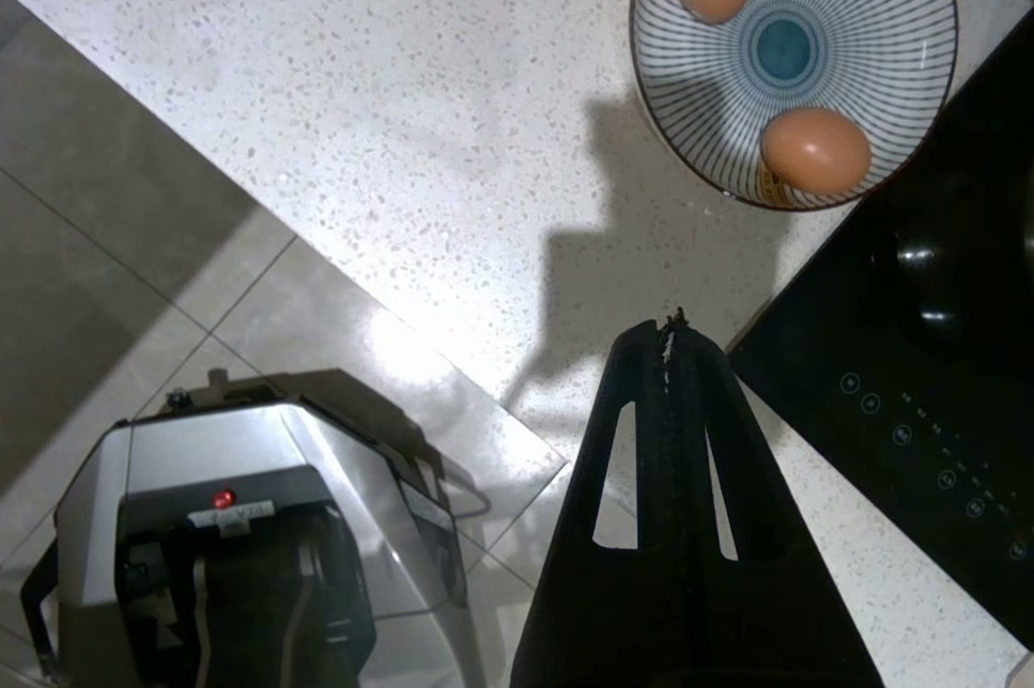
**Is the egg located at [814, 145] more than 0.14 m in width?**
no

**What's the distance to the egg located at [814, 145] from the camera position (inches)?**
13.8 in

